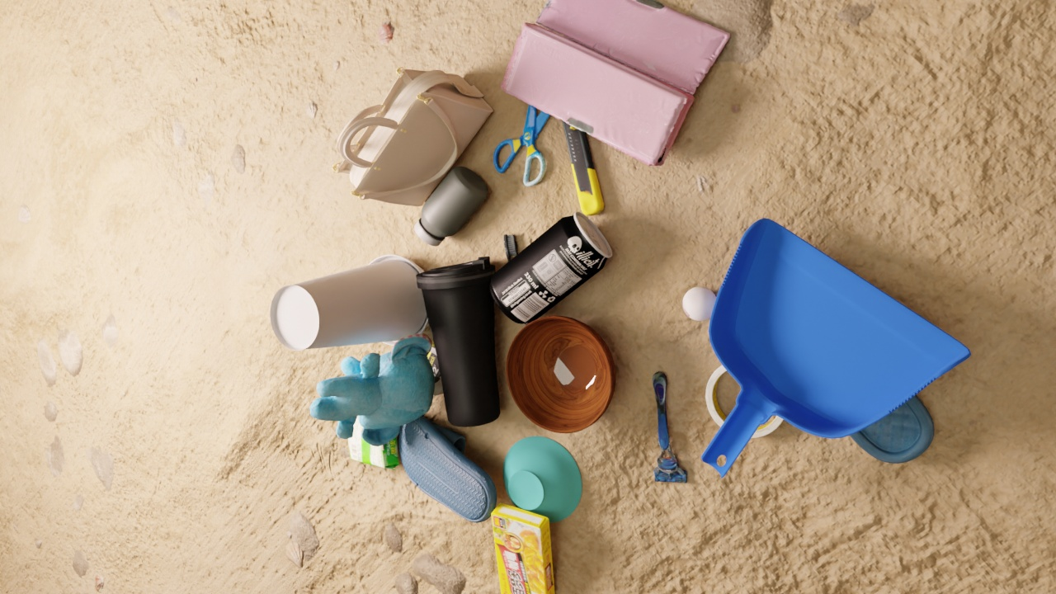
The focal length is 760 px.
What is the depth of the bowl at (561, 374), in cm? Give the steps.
Opposite edges: (563, 316), (563, 433)
Actual size across the view: about 14.9 cm
Size in pixels = 433 - 316 = 117 px
Depth = focal length * actual size / size in pixels = 760 * 14.9 / 117 = 96.8 cm
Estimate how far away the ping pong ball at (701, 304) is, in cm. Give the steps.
Opposite edges: (699, 286), (699, 321)
Actual size across the view: about 4.1 cm
Size in pixels = 321 - 286 = 35 px
Depth = focal length * actual size / size in pixels = 760 * 4.1 / 35 = 89.0 cm
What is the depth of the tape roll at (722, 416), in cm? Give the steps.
Opposite edges: (707, 380), (769, 434)
Actual size across the view: about 9.6 cm
Size in pixels = sqrt((769 - 707)^2 + (434 - 380)^2) = 82 px
Depth = focal length * actual size / size in pixels = 760 * 9.6 / 82 = 89.0 cm
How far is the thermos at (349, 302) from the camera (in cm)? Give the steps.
Opposite edges: (270, 310), (423, 294)
Actual size across the view: about 20.6 cm
Size in pixels = sqrt((423 - 270)^2 + (310 - 294)^2) = 154 px
Depth = focal length * actual size / size in pixels = 760 * 20.6 / 154 = 101.7 cm
